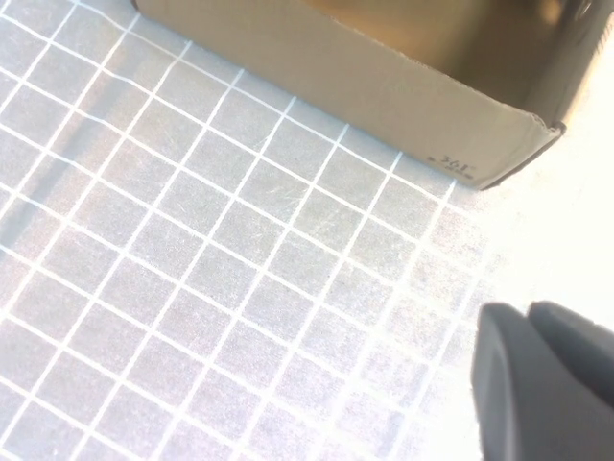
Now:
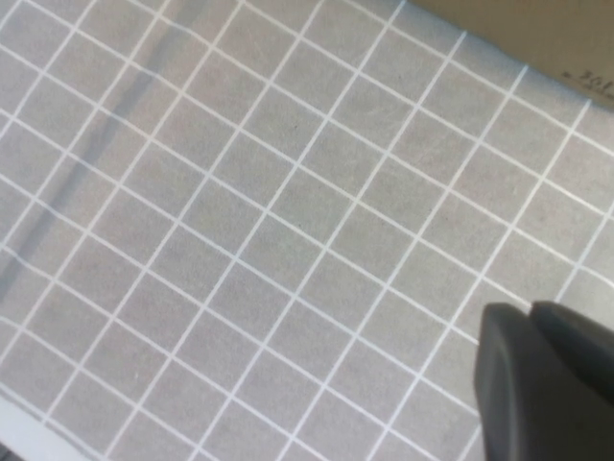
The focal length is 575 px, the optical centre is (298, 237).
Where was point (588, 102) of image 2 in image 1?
[455, 179]
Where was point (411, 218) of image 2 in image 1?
[312, 284]
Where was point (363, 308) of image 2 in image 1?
[273, 370]
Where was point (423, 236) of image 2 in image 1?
[324, 300]
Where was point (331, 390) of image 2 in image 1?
[246, 452]
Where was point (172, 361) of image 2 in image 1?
[90, 436]
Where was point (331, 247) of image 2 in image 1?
[241, 314]
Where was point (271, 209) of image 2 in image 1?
[185, 282]
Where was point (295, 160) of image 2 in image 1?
[206, 236]
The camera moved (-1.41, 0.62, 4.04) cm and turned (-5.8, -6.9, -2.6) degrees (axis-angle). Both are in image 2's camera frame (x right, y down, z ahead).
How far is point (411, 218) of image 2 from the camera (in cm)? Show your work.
Same point in image 1: (312, 284)
Lens distortion: small
Without the rotation = (312, 284) rotated by (5.8, 6.9, 2.6) degrees = (381, 228)
Shift in x = 381 - 411 = -30 px
Pixels from centre = 381 - 298 = 83 px
Depth = (focal length * move right - pixels from centre * move ahead) / shift = (575 * (-1.41) - 83 * 4.04) / (-30) = (-810.75 - 335.32) / (-30) = -1146.07 / (-30) = 38.2 cm
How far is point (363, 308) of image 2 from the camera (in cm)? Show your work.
Same point in image 1: (273, 370)
Lens distortion: small
Without the rotation = (273, 370) rotated by (5.8, 6.9, 2.6) degrees = (338, 310)
Shift in x = 338 - 363 = -25 px
Pixels from centre = 338 - 298 = 40 px
Depth = (focal length * move right - pixels from centre * move ahead) / shift = (575 * (-1.41) - 40 * 4.04) / (-25) = (-810.75 - 161.6) / (-25) = -972.35 / (-25) = 38.9 cm
